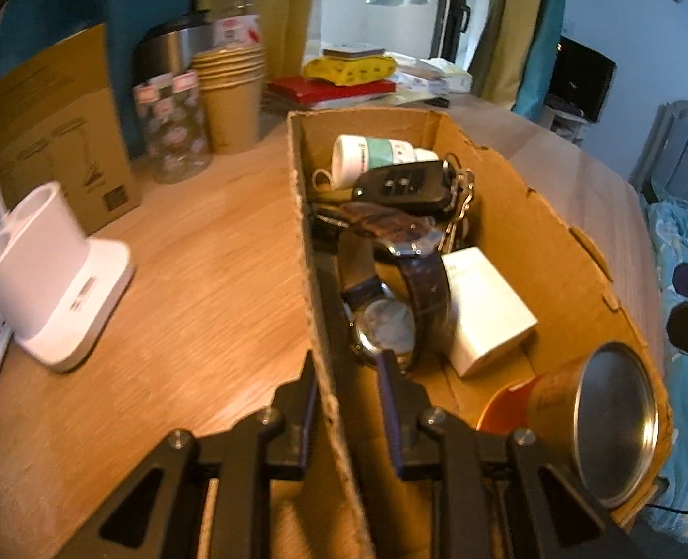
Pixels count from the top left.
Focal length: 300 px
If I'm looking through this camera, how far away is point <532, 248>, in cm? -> 14.0 cm.
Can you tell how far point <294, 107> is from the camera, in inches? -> 13.9 in.
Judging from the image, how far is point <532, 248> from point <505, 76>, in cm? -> 112.3 cm.
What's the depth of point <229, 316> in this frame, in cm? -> 15.4 cm.
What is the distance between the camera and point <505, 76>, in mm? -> 804 mm.
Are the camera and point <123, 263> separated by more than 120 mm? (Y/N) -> Y.
